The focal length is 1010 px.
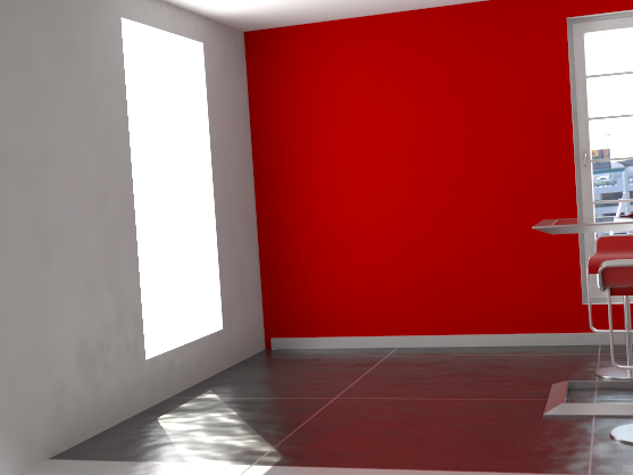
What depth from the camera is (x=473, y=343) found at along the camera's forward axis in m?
7.79

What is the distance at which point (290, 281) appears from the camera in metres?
8.18

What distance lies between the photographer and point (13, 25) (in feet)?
16.1

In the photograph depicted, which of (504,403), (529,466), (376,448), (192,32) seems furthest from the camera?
(192,32)

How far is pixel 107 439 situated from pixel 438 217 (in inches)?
135

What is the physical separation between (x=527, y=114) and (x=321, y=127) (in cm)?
159

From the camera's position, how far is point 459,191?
7769 mm

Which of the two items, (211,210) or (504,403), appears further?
(211,210)

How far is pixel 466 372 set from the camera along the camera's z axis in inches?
266

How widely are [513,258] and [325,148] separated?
1.69 meters

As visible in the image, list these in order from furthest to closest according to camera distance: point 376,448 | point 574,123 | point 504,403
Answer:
point 574,123 > point 504,403 > point 376,448

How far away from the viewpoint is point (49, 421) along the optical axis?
5.06 meters

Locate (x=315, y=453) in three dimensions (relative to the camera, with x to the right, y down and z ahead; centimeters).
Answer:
(-1, 104, 487)

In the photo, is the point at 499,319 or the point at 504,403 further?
the point at 499,319

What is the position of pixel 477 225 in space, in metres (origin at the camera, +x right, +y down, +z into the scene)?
(1.22, -0.09, 7.75)

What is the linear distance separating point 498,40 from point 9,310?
14.5 ft

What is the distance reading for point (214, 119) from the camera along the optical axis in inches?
293

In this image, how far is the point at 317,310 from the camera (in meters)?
8.14

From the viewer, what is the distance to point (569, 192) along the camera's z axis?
297 inches

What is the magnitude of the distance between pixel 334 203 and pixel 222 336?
146cm

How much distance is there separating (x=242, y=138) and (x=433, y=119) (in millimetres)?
1503

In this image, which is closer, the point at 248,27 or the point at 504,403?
the point at 504,403

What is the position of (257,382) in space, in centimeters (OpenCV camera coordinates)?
(-40, 98, 682)
